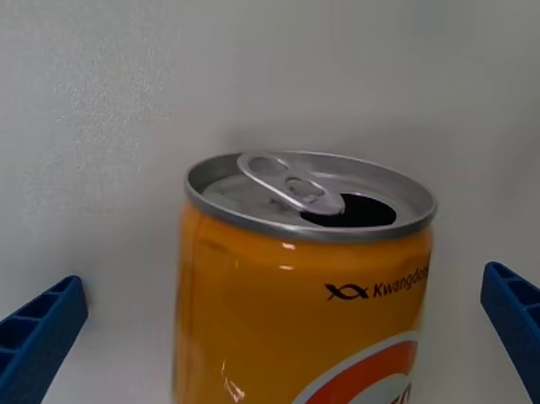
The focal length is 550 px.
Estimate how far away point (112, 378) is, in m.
0.148
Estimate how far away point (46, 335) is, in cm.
12.1
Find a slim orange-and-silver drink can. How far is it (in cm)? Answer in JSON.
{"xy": [301, 361], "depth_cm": 9.3}
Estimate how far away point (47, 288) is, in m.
0.139
